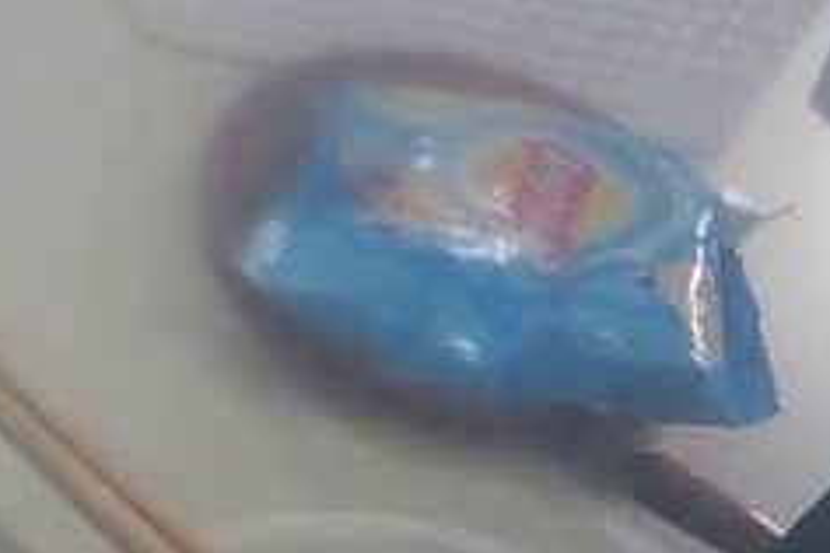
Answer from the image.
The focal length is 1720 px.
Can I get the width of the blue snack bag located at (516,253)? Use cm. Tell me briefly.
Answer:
About 12.3cm across.
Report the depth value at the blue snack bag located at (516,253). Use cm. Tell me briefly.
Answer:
Around 42.6cm.
